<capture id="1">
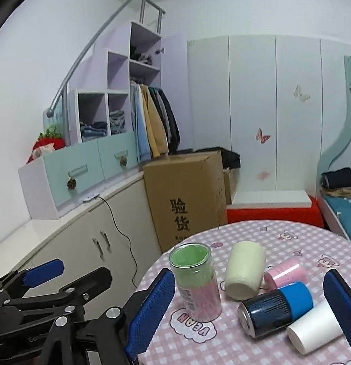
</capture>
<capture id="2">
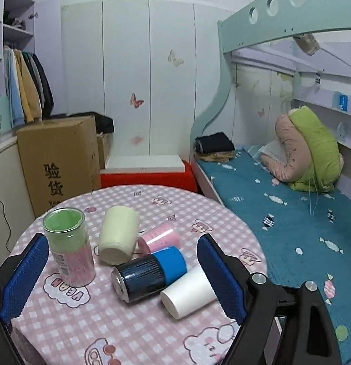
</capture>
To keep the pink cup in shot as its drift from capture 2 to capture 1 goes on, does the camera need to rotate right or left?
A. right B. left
A. right
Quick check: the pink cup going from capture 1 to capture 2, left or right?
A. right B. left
B. left
